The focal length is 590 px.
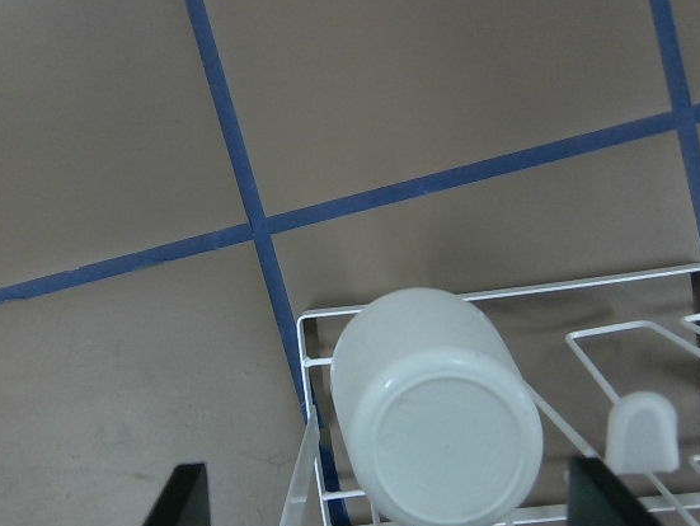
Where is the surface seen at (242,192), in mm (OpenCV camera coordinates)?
(-60, -39, 328)

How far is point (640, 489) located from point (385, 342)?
0.766ft

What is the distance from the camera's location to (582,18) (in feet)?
1.01

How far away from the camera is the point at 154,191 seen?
1.085 ft

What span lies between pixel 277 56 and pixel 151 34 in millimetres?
71

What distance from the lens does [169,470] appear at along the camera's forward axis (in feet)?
1.14

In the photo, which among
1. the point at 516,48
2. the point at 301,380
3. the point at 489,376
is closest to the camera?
the point at 489,376

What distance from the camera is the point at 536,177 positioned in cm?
31.8

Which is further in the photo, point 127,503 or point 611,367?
point 127,503

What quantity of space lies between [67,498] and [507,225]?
30.5cm

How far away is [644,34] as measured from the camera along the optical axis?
30.7 cm

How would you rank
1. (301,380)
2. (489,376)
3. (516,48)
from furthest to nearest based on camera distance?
(301,380), (516,48), (489,376)

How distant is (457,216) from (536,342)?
83 mm

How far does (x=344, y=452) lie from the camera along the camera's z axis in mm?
340

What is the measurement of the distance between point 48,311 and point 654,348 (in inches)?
13.56

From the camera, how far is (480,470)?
173mm

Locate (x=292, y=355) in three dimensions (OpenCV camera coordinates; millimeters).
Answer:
(-33, 53, 336)

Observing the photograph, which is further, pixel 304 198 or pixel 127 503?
pixel 127 503

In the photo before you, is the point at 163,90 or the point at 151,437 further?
the point at 151,437

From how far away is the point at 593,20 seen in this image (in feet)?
1.01

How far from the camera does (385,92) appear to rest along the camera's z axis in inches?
12.52

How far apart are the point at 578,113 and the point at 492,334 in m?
0.17

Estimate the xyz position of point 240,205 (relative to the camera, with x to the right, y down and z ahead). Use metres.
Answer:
(-0.061, -0.032, 0.329)
